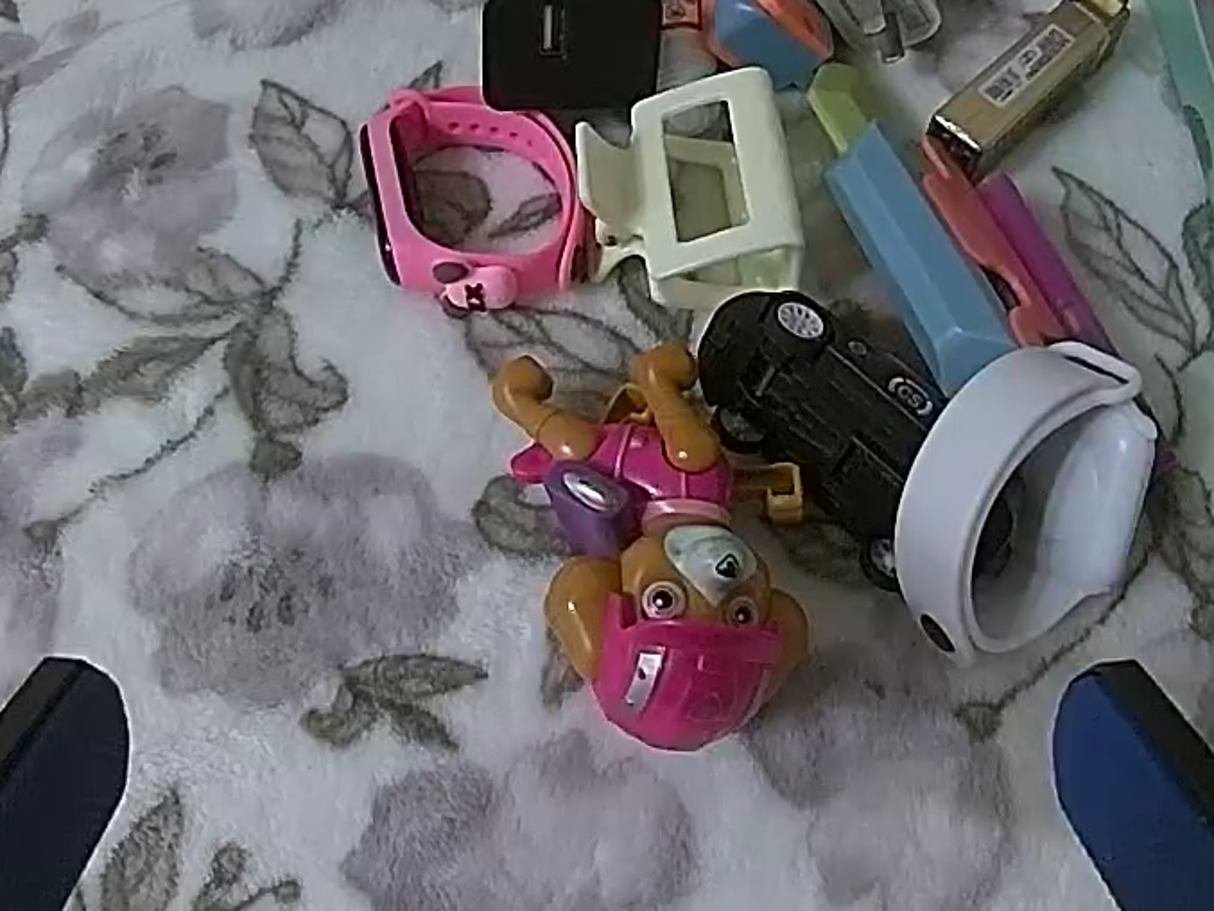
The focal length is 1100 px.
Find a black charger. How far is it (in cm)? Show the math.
Location: (563, 47)
Endpoints: (481, 34), (660, 34)
Apparent size = 660 − 481 = 179 px
Real size ≈ 4.3 cm
Distance = focal length × real size ÷ apparent size = 1100 × 4.3 ÷ 179 = 26.4 cm
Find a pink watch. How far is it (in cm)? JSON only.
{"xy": [474, 199], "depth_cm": 27.5}
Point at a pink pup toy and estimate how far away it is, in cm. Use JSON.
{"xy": [680, 594], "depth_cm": 19.2}
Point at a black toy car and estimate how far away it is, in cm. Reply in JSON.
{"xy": [815, 406], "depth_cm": 21.6}
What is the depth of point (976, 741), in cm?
20.3
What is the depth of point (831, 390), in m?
0.214
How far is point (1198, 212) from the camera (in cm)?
26.0
